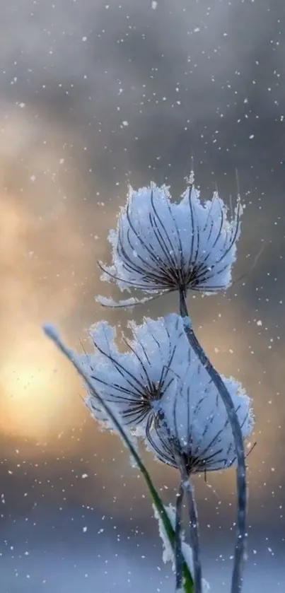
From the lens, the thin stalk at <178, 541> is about 34.0 cm away.
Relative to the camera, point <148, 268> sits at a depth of 36.5 cm.
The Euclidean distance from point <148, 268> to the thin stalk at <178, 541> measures 11.0 cm.
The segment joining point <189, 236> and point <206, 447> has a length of 8.6 cm.
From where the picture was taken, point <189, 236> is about 36.1 cm away.
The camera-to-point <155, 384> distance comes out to 35.7 cm.
